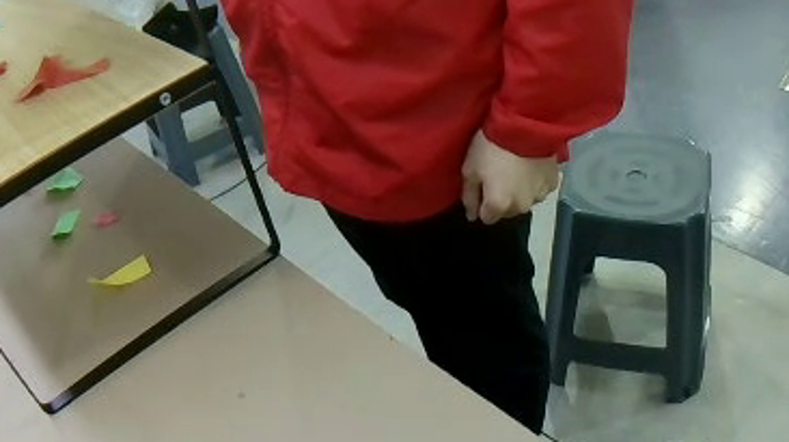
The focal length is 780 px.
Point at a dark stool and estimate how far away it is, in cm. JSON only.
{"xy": [637, 192], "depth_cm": 128.4}
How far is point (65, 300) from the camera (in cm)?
57.1
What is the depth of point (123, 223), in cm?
63.7
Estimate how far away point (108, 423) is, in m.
0.470
